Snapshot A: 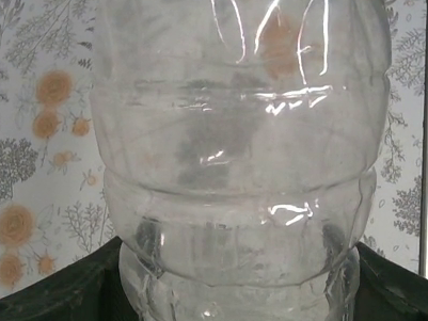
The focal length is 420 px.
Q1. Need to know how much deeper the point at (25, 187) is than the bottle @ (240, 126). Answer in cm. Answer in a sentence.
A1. In this image, the point at (25, 187) is behind the bottle @ (240, 126) by roughly 34.9 centimeters.

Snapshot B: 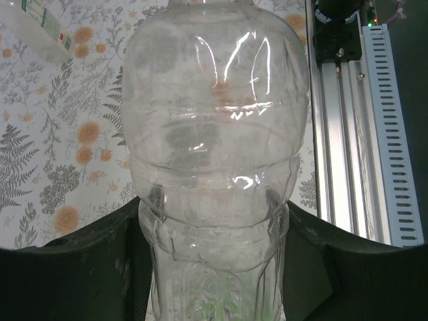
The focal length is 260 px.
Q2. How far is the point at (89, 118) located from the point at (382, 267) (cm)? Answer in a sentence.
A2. The actual distance between the point at (89, 118) and the point at (382, 267) is close to 48.8 centimeters.

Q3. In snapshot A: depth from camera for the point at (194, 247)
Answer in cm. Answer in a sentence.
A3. The depth of the point at (194, 247) is 7.6 centimeters.

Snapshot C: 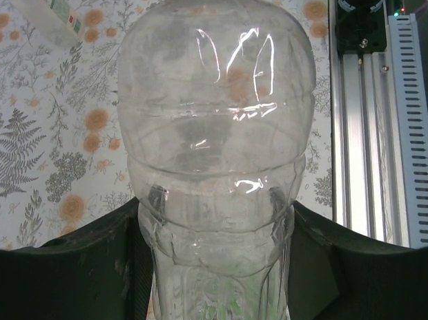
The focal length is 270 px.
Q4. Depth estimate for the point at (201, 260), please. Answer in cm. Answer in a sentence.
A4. In this image, the depth of the point at (201, 260) is roughly 8.1 centimeters.

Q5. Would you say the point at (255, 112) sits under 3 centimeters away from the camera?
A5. no

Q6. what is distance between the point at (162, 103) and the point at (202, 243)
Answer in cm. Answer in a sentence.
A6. The point at (202, 243) lies at a distance from the point at (162, 103) of about 4.2 centimeters.

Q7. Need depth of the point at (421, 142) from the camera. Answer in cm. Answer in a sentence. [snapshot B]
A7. The distance between the lens and the point at (421, 142) is 37.9 centimeters.

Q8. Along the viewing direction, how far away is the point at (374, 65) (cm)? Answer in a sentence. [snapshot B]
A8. The photo places the point at (374, 65) at a depth of 42.3 centimeters.

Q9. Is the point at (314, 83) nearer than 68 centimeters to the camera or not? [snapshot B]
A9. yes

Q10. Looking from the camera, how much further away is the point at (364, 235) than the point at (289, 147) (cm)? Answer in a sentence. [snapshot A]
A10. Taking the point at (289, 147) as the reference, the point at (364, 235) is farther away by 28.2 centimeters.

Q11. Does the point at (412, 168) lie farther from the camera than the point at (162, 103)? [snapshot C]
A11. yes

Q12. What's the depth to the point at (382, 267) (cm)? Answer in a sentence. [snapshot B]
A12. The estimated depth of the point at (382, 267) from the camera is 4.6 centimeters.

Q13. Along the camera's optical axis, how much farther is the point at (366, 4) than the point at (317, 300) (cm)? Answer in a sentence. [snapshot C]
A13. The depth gap between the point at (317, 300) and the farther point at (366, 4) is 33.9 centimeters.

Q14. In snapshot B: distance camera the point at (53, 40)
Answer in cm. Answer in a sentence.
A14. From the lens, the point at (53, 40) is about 45.2 centimeters away.

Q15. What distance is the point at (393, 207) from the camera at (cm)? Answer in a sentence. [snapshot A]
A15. Looking through the camera, the point at (393, 207) is about 36.0 centimeters away.

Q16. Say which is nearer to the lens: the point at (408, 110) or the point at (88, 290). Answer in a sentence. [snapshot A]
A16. When the point at (408, 110) and the point at (88, 290) are compared by distance to the camera, the closer is the point at (88, 290).

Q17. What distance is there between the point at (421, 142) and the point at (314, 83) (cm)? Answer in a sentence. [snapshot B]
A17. The point at (421, 142) and the point at (314, 83) sit about 17.7 centimeters from each other.

